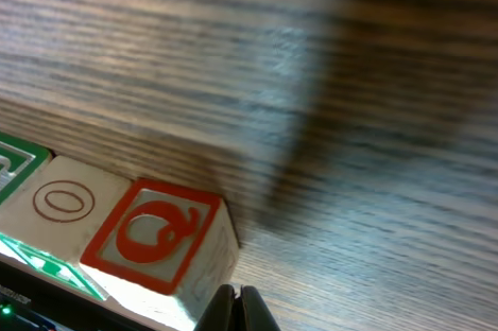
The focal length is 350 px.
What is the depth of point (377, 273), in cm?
9.3
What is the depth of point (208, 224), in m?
0.09
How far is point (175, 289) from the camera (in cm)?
7.8
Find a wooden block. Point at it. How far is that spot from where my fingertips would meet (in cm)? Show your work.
Where the fingertips would meet: pixel (234, 304), depth ≈ 9.5 cm
Wooden block: pixel (49, 222), depth ≈ 9.7 cm
Forward = object depth - fingertip depth = 9.7 - 9.5 = 0.2 cm
Right of the fingertips ≈ -5.2 cm
Down from the fingertips ≈ -2.2 cm
Straight-line distance = √(forward² + right² + down²) = √(0.2² + (-5.2)² + (-2.2)²) = 5.6 cm
